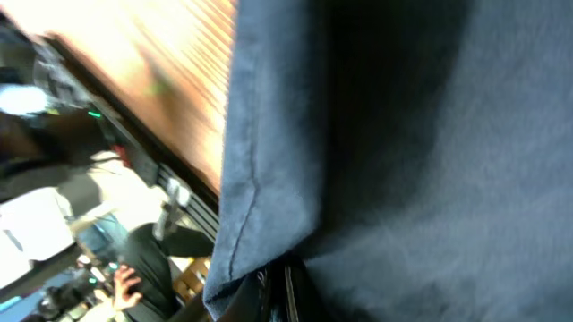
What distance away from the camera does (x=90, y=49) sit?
1.176 feet

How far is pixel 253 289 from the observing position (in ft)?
0.219

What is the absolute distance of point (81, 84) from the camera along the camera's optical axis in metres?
0.377

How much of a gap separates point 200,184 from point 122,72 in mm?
161

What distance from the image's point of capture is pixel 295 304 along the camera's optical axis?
0.061 m

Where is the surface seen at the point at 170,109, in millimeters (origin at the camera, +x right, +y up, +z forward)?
(-125, 56, 319)

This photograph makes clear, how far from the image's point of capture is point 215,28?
224 mm

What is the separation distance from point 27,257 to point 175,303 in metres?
0.905

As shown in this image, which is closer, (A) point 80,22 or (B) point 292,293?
(B) point 292,293

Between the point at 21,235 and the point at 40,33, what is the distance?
292 mm

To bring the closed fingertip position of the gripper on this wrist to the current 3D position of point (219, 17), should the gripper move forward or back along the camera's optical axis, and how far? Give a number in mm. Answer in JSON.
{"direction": "forward", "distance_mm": 121}

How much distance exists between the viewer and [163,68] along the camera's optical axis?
289mm

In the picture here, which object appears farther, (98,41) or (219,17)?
(98,41)

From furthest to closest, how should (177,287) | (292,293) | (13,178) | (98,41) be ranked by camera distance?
1. (177,287)
2. (98,41)
3. (13,178)
4. (292,293)

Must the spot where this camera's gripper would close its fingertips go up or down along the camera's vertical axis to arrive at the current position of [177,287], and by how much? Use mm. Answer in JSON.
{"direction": "down", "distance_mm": 484}

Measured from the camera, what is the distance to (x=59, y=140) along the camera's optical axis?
12.45 inches

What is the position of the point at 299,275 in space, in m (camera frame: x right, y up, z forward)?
(0.004, -0.030, 0.074)

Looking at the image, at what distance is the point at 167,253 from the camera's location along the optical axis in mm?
1139

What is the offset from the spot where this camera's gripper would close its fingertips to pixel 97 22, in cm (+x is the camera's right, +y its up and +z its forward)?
(-20.7, 18.8, 22.5)

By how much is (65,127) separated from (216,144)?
0.182 metres

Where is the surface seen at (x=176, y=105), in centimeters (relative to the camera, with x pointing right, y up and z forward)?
(-11.3, 5.8, 30.7)

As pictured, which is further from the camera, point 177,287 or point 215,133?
point 177,287

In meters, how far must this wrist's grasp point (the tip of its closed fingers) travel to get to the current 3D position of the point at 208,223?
0.286

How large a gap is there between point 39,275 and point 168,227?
0.205m

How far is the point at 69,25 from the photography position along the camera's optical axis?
36.0cm

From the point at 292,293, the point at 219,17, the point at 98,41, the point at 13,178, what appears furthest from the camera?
the point at 98,41

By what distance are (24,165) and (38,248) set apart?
17.2cm
